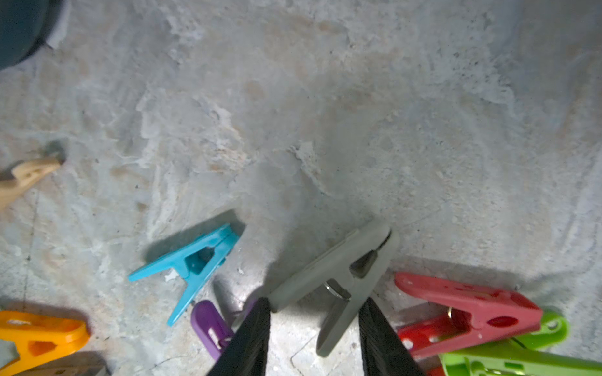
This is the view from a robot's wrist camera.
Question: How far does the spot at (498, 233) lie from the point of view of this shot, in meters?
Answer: 0.091 m.

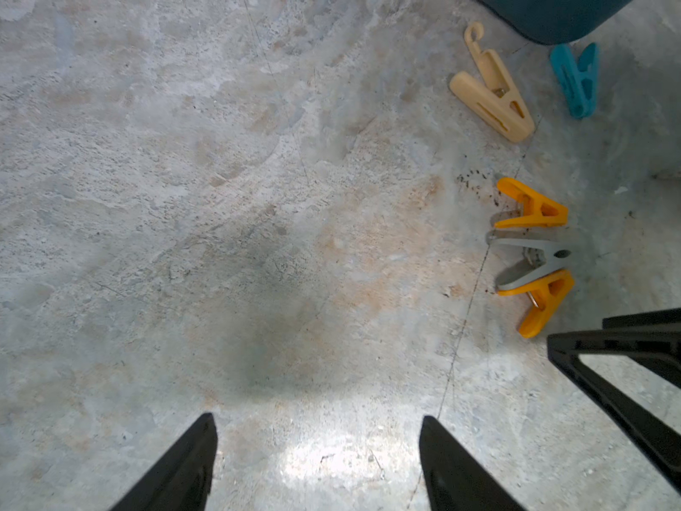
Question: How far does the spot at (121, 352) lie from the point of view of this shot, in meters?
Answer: 0.139 m.

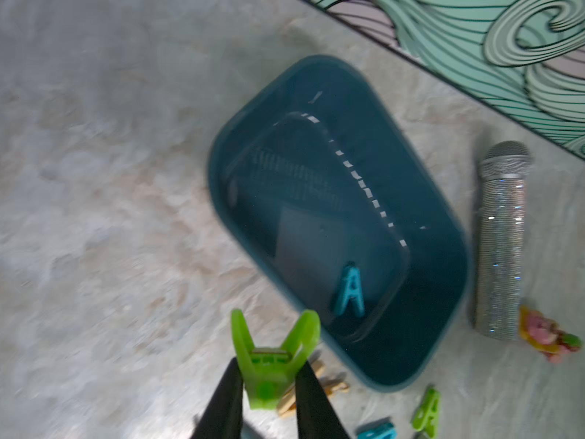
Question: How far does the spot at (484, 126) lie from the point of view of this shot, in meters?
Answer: 0.375 m.

